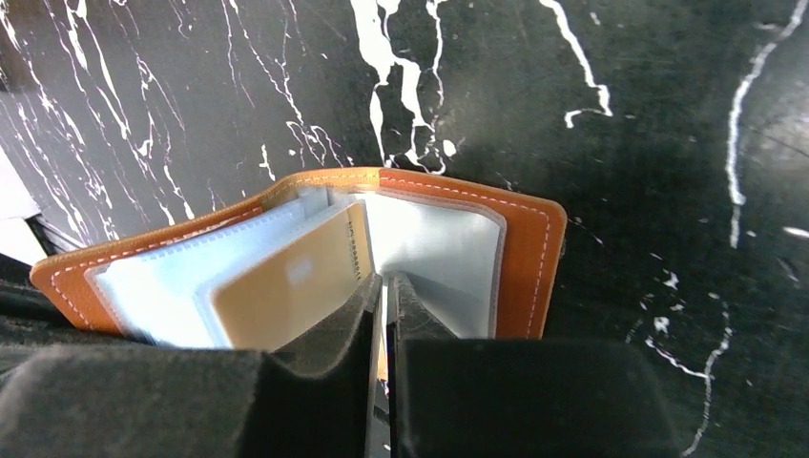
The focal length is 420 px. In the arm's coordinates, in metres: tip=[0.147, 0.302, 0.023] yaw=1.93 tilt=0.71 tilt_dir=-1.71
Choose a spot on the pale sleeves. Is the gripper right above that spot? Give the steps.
Pale sleeves: at (434, 257)
Where the gripper would land: (400, 268)
Error right in the picture ≈ 0.020 m
Error up in the picture ≈ 0.019 m
Picture right, in the arm's axes = (cos(yaw), sin(yaw)) = (cos(1.93), sin(1.93)) = (-0.352, 0.936)
Picture up, in the arm's axes = (-sin(yaw), cos(yaw)) = (-0.936, -0.352)
Move = error right · picture right + error up · picture up = 0.020 · (-0.352, 0.936) + 0.019 · (-0.936, -0.352) = (-0.025, 0.012) m
Goal = tip + move = (0.147, 0.302) + (-0.025, 0.012) = (0.122, 0.314) m
Distance to move = √((-0.025)² + 0.012²) = 0.028 m
Lined up (within 0.02 m)? 0.028 ≥ 0.02, so no
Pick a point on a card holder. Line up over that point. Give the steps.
Card holder: at (530, 257)
Where the gripper would land: (400, 268)
Error right in the picture ≈ 0.049 m
Error up in the picture ≈ 0.028 m
Picture right, in the arm's axes = (cos(yaw), sin(yaw)) = (cos(1.93), sin(1.93)) = (-0.352, 0.936)
Picture up, in the arm's axes = (-sin(yaw), cos(yaw)) = (-0.936, -0.352)
Move = error right · picture right + error up · picture up = 0.049 · (-0.352, 0.936) + 0.028 · (-0.936, -0.352) = (-0.043, 0.036) m
Goal = tip + move = (0.147, 0.302) + (-0.043, 0.036) = (0.104, 0.338) m
Distance to move = √((-0.043)² + 0.036²) = 0.056 m
Lined up before the move (within 0.02 m)? 0.056 ≥ 0.02, so no
